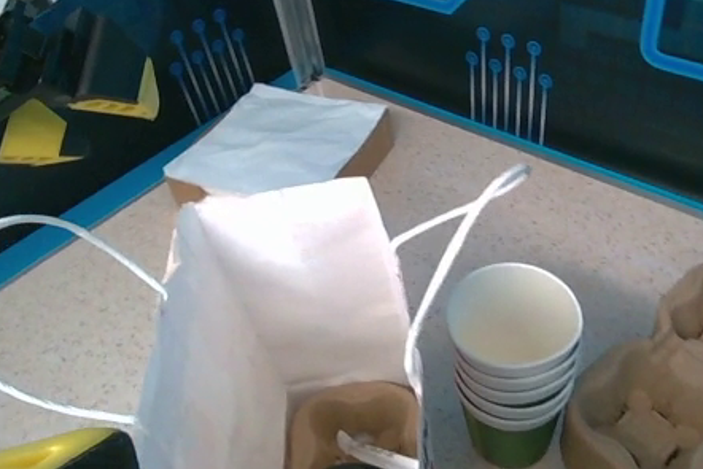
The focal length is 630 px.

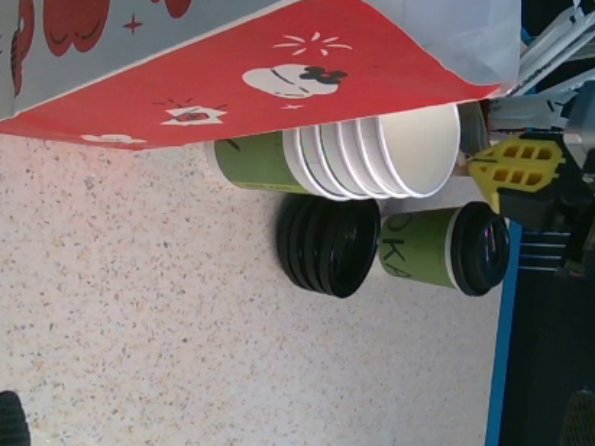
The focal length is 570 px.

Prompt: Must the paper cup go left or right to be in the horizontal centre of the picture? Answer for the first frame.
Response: left

